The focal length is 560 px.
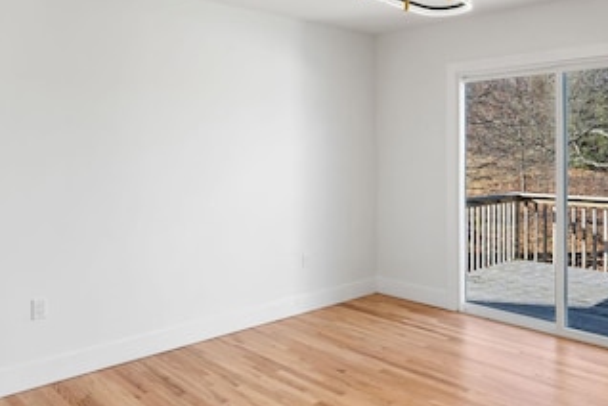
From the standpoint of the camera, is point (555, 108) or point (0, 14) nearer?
point (0, 14)

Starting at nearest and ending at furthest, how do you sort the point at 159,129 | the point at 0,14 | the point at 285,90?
the point at 0,14 → the point at 159,129 → the point at 285,90

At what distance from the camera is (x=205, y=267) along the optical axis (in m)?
4.25

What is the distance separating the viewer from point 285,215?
472 cm

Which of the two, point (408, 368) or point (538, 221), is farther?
point (538, 221)

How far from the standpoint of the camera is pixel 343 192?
201 inches

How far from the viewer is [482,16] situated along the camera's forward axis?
14.1 feet

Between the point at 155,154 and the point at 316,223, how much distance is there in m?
1.61

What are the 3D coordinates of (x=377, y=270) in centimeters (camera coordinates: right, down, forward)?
(74, 64, 544)

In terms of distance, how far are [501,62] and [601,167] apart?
1.10 meters

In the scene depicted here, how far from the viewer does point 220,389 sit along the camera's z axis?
11.0ft

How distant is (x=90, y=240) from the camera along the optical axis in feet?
12.1

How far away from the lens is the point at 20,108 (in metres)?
3.35

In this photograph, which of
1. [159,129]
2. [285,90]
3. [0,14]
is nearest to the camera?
[0,14]

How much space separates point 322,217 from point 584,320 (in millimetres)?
2267

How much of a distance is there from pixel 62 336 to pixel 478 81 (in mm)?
3584

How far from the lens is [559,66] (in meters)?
3.92

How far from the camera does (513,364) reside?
353 cm

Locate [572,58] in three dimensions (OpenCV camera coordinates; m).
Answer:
(1.95, -1.05, 3.79)

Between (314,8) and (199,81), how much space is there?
1059 millimetres

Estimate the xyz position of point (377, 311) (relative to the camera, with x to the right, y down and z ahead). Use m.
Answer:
(0.65, 0.90, 4.80)

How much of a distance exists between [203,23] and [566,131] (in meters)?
2.81

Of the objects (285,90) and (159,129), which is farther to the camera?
(285,90)
